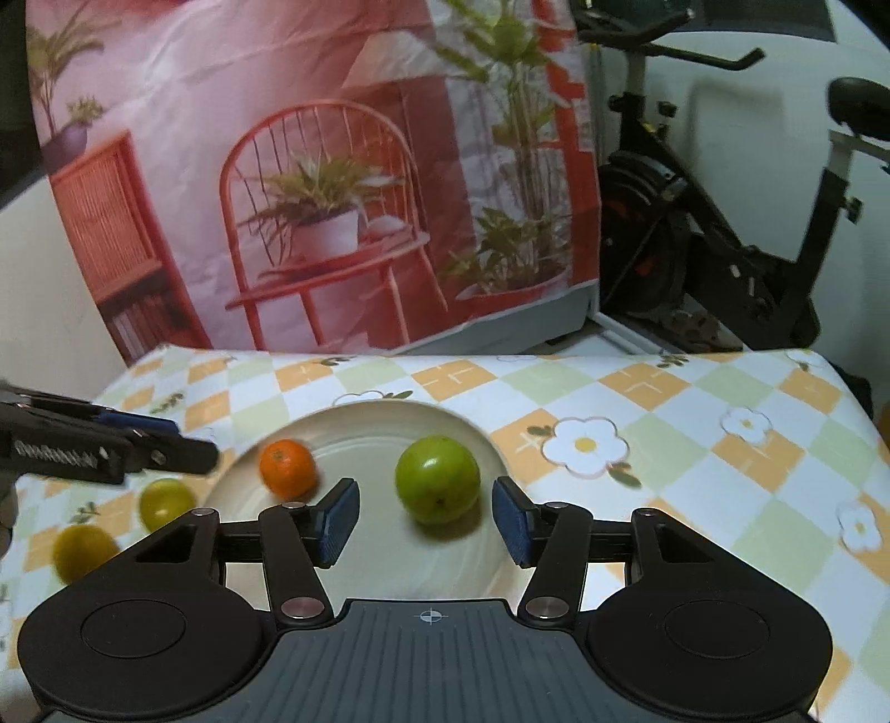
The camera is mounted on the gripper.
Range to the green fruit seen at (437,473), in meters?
0.206 meters
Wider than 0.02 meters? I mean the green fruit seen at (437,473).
yes
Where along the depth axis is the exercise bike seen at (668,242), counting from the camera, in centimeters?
91.7 centimeters
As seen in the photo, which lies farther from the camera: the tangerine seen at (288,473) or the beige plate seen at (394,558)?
the tangerine
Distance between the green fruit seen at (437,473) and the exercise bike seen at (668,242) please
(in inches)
41.3 inches
